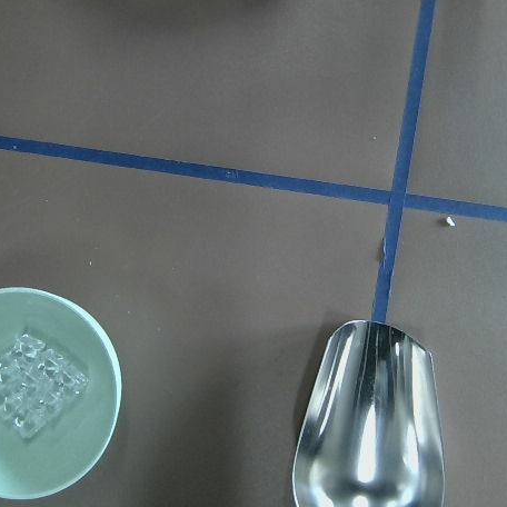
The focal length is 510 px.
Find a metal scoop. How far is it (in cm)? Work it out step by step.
Position in the image: (370, 450)
Endpoints: (306, 414), (437, 414)
Size in the image = 437 - 306 = 131 px
Real size ≈ 9.1 cm
Depth = focal length × real size / size in the image = 510 × 9.1 / 131 = 35.4 cm
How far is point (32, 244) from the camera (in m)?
0.39
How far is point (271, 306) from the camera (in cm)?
37.5
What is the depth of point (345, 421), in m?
0.34
